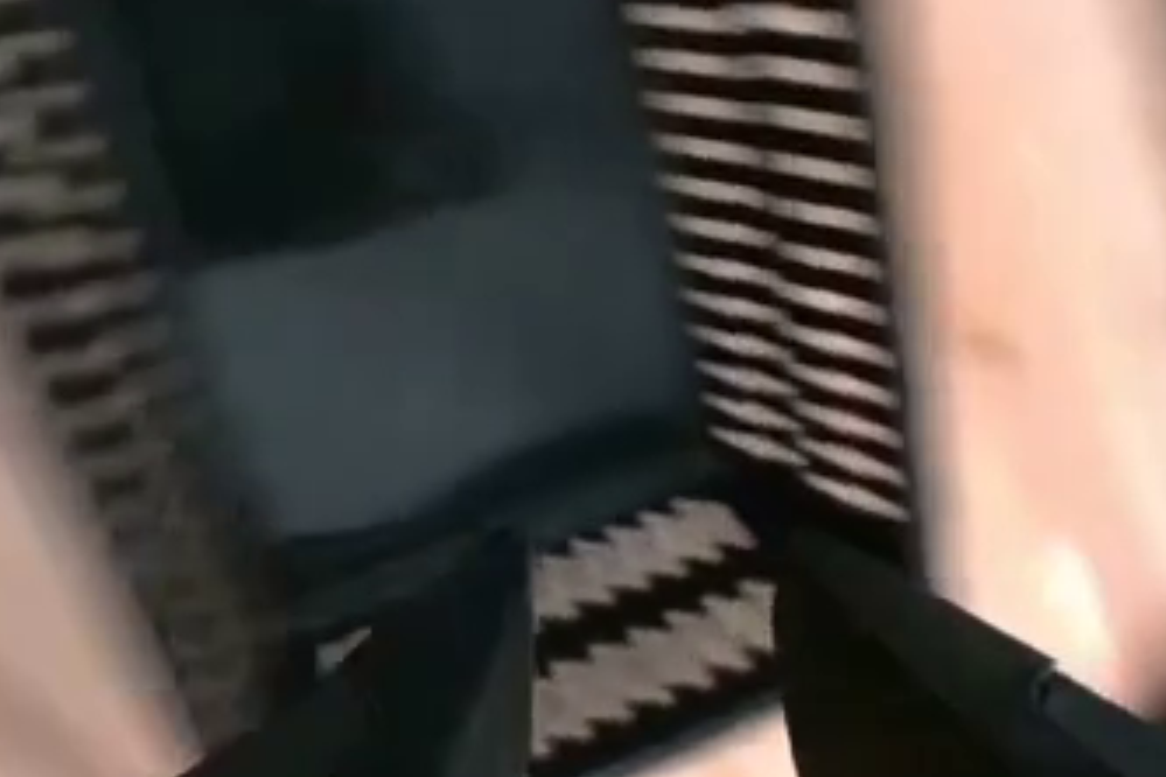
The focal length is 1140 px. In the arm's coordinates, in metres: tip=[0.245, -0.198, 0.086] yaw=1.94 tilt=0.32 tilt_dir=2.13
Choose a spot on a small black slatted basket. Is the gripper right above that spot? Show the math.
Small black slatted basket: pixel (397, 197)
Where the gripper would land: (460, 332)
Gap right in the picture ≈ -0.009 m
Gap up in the picture ≈ 0.023 m
Picture right, in the arm's axes = (cos(yaw), sin(yaw)) = (cos(1.94), sin(1.94)) = (-0.361, 0.933)
Picture up, in the arm's axes = (-sin(yaw), cos(yaw)) = (-0.933, -0.361)
Move = gap right × picture right + gap up × picture up = -0.009 × (-0.361, 0.933) + 0.023 × (-0.933, -0.361) = (-0.018, -0.017) m
New position = tip + move = (0.245, -0.198) + (-0.018, -0.017) = (0.227, -0.215) m
Distance to move = √((-0.018)² + (-0.017)²) = 0.025 m
Lined up (within 0.02 m)? 0.025 ≥ 0.02, so no
